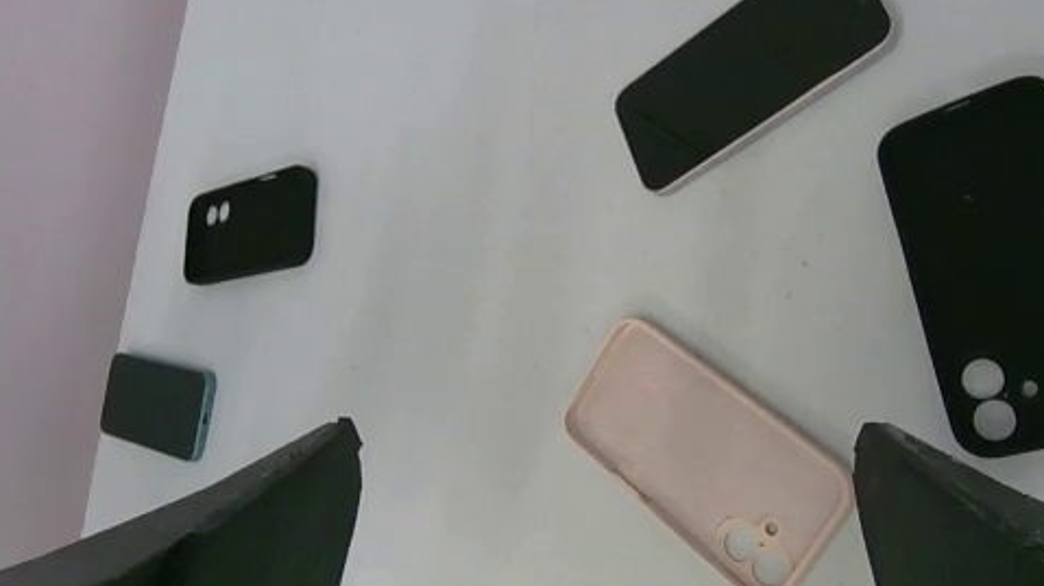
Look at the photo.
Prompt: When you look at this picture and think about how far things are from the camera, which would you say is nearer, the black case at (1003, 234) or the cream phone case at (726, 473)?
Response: the black case

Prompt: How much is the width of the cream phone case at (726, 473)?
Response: 3.0 inches

